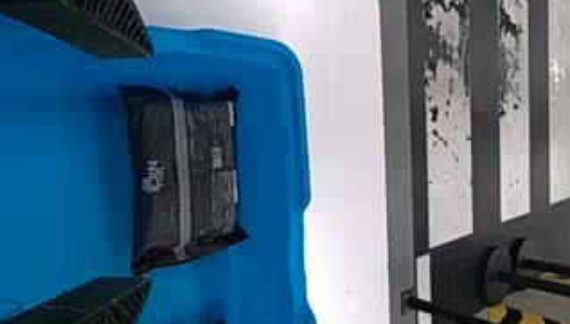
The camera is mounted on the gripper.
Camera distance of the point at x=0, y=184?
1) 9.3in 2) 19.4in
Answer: 1
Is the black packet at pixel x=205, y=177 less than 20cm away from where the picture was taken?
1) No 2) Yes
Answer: 1
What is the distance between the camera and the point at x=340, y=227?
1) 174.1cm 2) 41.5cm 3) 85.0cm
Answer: 2
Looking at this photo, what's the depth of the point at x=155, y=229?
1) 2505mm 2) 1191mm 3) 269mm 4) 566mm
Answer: 3
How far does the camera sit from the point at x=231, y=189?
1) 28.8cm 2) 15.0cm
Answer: 1
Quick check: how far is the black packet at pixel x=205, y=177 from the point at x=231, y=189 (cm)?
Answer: 2.1cm
